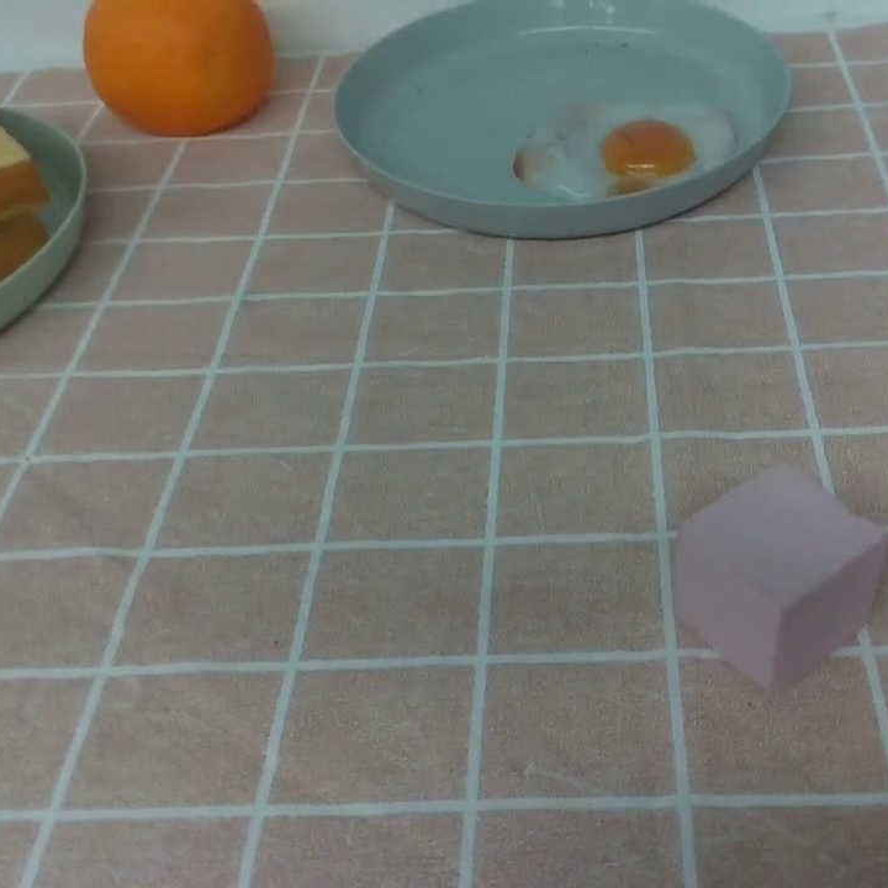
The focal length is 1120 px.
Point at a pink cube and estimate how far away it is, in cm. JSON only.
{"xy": [776, 553], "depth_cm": 25.4}
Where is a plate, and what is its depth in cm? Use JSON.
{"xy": [491, 65], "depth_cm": 52.1}
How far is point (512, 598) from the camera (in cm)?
29.6
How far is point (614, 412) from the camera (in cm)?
34.6
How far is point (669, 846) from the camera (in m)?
0.245
